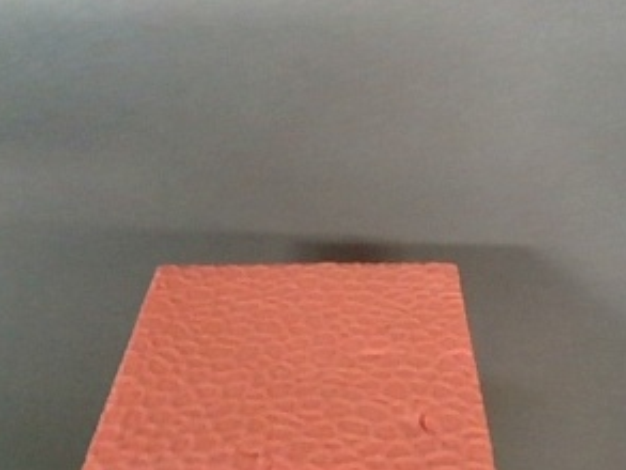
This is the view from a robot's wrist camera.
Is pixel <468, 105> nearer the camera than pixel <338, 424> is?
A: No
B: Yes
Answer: A
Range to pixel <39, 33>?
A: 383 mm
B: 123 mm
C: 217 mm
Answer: C
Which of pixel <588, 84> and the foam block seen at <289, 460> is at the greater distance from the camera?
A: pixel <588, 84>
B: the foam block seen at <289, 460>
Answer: A
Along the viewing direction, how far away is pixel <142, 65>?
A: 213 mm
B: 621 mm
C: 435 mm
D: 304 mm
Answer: A
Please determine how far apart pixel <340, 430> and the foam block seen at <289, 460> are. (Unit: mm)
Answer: 9 mm.
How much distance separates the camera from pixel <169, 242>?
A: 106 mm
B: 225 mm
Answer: B
